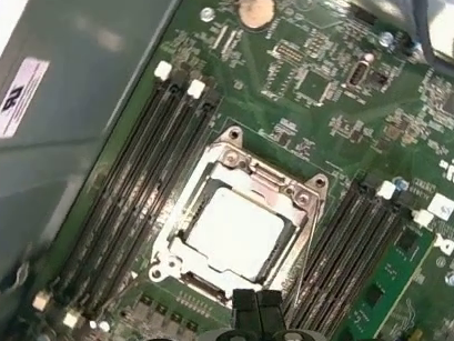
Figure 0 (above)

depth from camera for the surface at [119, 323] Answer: Approximately 26.8 cm.
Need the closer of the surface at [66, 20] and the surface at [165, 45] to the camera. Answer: Pretty sure it's the surface at [66, 20].
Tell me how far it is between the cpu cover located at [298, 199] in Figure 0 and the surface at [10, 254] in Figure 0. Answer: About 15.1 cm.
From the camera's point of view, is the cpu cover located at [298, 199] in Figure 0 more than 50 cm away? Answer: Nope.
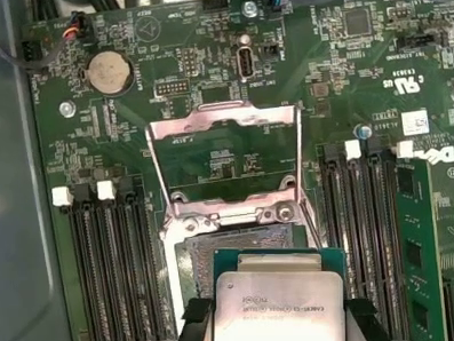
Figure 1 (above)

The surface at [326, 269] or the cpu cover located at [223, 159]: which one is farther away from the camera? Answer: The cpu cover located at [223, 159], I'd say.
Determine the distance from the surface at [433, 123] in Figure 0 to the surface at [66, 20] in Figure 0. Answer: approx 19.7 cm
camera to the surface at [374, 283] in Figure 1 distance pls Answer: About 22.7 cm from the camera.
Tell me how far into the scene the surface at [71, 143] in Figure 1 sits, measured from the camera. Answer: I'd say 22.5 cm.
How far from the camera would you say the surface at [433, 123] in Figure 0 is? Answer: Depth: 24.3 cm.
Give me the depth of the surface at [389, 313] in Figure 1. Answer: About 22.8 cm.
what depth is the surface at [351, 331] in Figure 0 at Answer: Around 24.2 cm.
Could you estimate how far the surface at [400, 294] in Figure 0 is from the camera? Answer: The camera is 22.1 cm from the surface at [400, 294] in Figure 0.
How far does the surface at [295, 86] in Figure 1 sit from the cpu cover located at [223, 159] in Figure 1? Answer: It's about 5.0 cm.
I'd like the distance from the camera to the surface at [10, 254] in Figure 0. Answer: The surface at [10, 254] in Figure 0 sits about 22.2 cm away.
